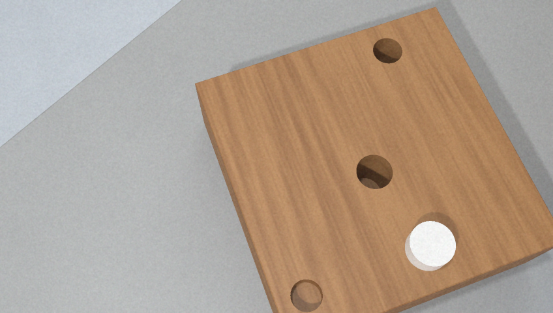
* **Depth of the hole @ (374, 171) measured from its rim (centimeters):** 3.5 centimeters
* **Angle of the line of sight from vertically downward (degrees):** 22 deg
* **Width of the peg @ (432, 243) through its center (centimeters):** 2.1 centimeters
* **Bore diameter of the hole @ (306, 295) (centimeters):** 1.5 centimeters
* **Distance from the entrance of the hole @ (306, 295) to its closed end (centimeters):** 0.8 centimeters
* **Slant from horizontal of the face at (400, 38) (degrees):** 0 deg
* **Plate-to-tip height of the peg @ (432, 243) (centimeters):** 1.1 centimeters
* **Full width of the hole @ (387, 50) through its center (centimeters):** 1.6 centimeters
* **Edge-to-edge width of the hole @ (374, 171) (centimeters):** 1.8 centimeters
